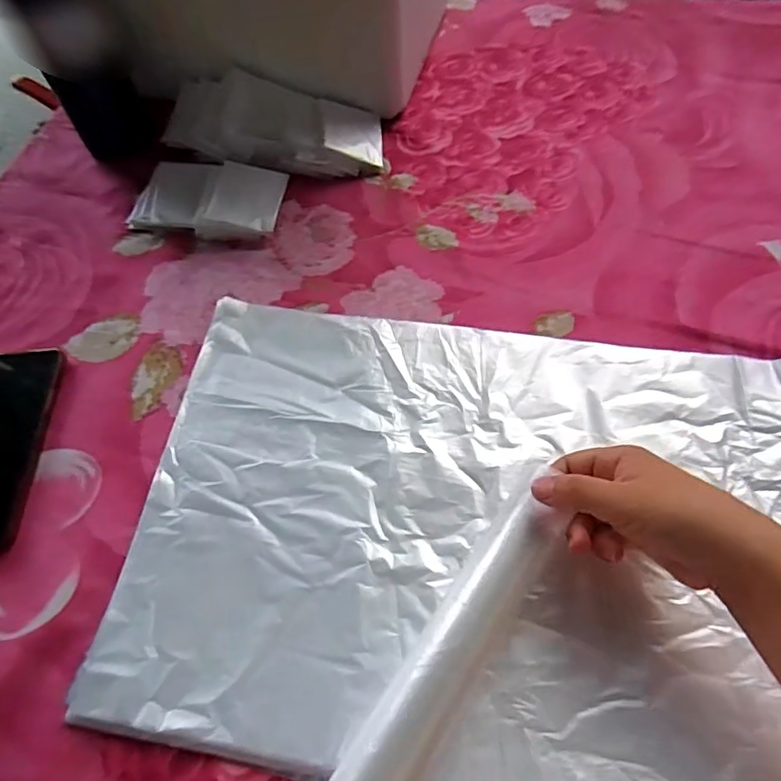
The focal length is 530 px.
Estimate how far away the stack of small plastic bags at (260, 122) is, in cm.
55.7
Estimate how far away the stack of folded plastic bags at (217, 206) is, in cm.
51.3
